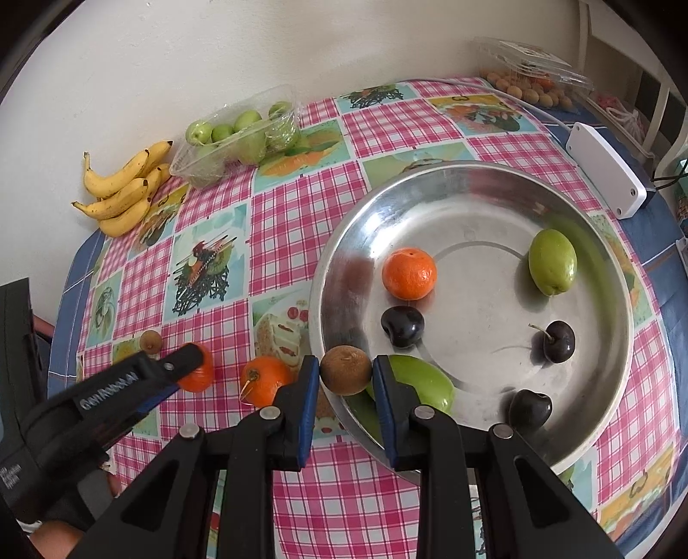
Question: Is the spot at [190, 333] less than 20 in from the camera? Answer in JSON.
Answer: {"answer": true}

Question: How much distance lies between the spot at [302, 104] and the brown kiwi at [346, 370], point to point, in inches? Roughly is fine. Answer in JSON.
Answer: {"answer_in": 16}

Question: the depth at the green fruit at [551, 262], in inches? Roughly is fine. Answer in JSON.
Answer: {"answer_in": 5}

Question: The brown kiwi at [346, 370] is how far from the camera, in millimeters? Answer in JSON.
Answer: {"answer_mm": 115}

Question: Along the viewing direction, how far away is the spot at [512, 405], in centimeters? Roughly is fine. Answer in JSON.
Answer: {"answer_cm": 13}

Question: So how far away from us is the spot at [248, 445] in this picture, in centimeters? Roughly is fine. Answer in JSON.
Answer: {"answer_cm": 6}

